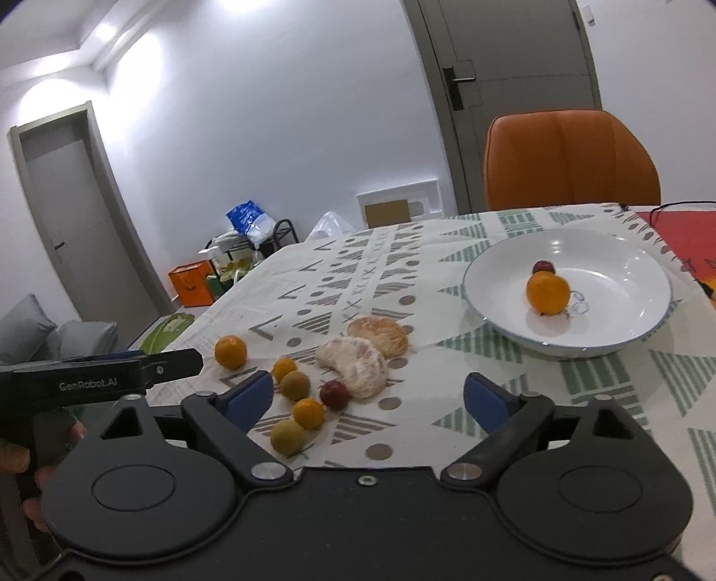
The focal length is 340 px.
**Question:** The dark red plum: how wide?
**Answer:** approximately 2.7 centimeters

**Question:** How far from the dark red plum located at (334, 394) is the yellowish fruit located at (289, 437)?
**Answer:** approximately 5.2 centimeters

